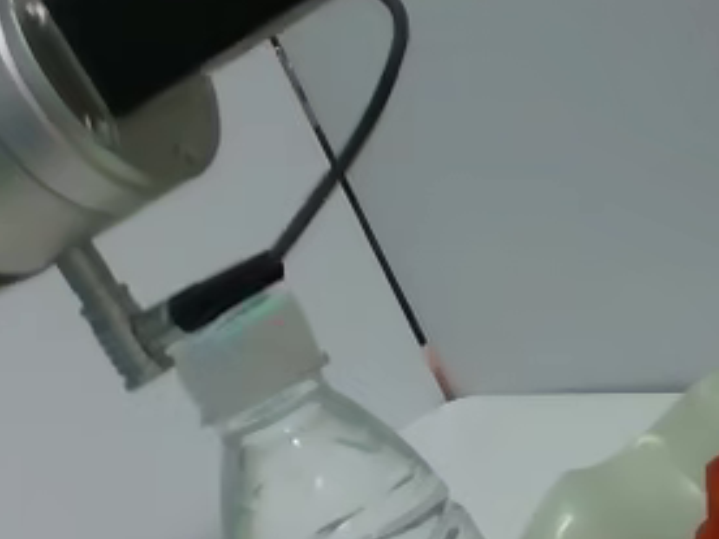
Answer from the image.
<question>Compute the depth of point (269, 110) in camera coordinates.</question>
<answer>0.896 metres</answer>
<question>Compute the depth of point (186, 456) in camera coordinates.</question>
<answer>0.873 metres</answer>
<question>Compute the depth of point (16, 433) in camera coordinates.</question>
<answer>0.837 metres</answer>
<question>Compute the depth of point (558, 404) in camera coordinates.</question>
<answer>0.818 metres</answer>
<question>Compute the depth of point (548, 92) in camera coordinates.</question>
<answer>0.724 metres</answer>
